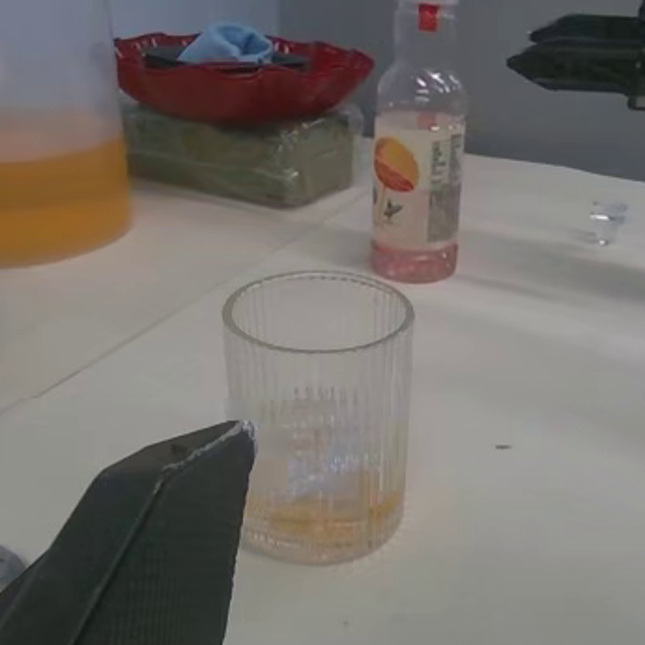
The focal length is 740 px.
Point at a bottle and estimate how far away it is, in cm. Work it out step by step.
Position in the image: (423, 98)
Edges: (376, 121), (464, 127)
Size in pixels = sqrt((464 - 376)^2 + (127 - 121)^2) = 88 px
True size ≈ 5.7 cm
Depth = focal length * true size / size in pixels = 740 * 5.7 / 88 = 47.9 cm
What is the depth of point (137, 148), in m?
0.648
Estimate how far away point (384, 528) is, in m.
0.291
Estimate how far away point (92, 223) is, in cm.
52.0
